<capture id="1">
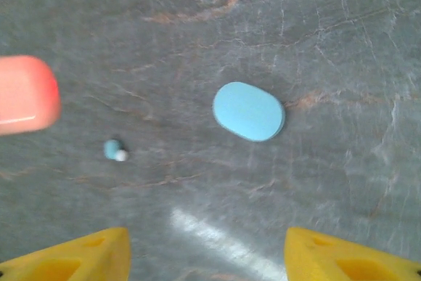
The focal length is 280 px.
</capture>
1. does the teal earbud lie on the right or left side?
left
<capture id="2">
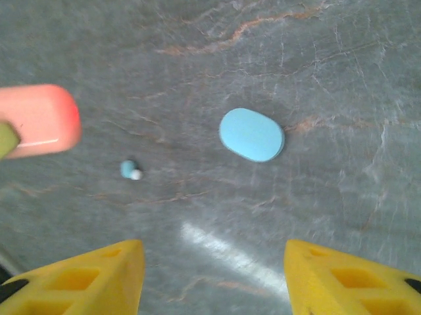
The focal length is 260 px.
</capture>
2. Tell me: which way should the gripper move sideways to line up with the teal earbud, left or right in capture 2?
left
